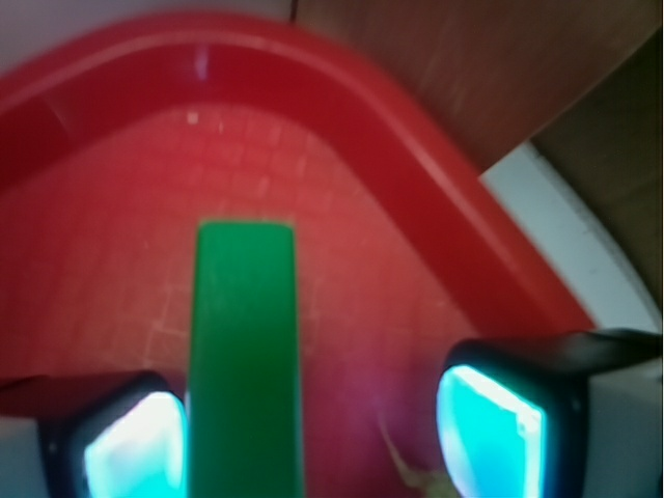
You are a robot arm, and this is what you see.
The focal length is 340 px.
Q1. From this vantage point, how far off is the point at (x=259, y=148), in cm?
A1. 9.0

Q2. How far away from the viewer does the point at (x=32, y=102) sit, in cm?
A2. 7.0

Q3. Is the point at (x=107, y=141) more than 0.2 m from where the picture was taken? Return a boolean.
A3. false

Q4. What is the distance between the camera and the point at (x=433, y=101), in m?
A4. 0.083

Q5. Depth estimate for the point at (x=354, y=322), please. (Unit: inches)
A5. 3.1

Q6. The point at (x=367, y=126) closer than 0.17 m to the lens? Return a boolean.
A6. true

